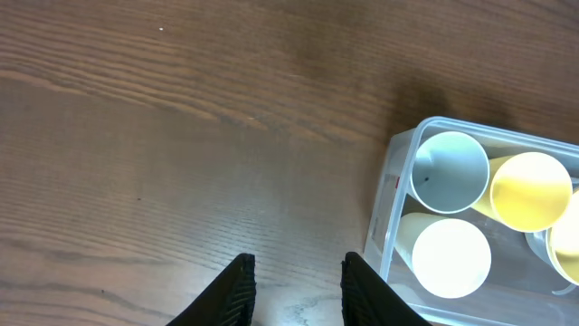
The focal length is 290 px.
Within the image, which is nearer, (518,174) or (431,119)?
(431,119)

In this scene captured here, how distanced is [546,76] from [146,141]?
50.5 centimetres

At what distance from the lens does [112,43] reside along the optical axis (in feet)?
1.14

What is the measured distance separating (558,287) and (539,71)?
0.914 feet

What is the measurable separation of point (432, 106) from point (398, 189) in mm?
153

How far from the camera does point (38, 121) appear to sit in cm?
34.8

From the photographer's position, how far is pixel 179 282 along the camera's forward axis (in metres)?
0.36

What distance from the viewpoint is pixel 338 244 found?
14.41 inches

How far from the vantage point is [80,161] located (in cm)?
35.1

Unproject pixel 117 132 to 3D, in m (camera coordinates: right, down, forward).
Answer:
(-0.210, -0.037, 0.351)

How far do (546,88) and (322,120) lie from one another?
0.29 meters

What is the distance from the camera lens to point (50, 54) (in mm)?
345

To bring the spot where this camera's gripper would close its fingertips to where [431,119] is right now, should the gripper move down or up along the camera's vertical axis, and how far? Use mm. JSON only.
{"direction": "up", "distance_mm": 73}

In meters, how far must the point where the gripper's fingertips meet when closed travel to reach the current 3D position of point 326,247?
0.28

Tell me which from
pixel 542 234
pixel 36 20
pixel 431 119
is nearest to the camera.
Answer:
pixel 431 119

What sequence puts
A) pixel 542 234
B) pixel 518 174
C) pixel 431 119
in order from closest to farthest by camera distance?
pixel 431 119 → pixel 518 174 → pixel 542 234

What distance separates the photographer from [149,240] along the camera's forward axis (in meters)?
0.36

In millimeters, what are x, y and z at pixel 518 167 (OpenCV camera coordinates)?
(221, 4, 282)

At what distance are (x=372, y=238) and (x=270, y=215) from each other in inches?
4.92

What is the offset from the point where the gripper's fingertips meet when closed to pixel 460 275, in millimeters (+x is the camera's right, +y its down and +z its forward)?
(162, 73, 183)

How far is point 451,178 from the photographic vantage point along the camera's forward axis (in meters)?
0.32

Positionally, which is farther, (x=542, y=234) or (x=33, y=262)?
(x=33, y=262)

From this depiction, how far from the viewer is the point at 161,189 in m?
0.36

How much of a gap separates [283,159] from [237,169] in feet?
0.19

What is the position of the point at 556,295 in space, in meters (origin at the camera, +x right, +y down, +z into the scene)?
(0.344, 0.172, 0.378)

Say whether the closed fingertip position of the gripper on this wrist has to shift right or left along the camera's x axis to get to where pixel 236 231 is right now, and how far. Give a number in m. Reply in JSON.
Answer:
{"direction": "left", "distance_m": 0.067}

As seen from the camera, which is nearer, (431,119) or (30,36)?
(431,119)
